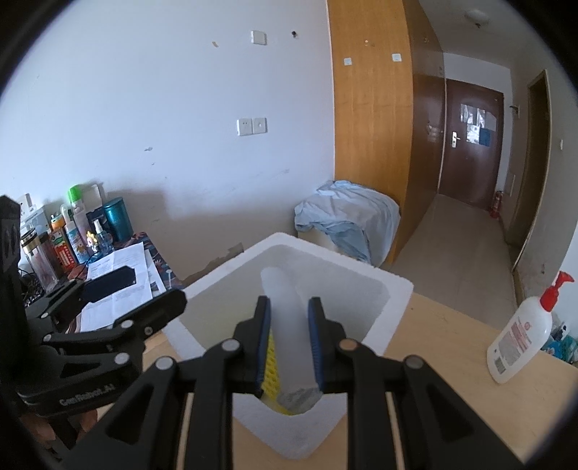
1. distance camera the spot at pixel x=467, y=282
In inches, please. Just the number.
54.1
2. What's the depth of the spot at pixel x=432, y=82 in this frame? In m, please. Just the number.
1.347
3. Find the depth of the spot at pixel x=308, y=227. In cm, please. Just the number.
134.5
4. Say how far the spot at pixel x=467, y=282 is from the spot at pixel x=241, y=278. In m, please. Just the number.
1.921
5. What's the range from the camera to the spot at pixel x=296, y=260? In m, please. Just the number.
0.247
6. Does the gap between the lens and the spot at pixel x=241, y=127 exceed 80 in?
no
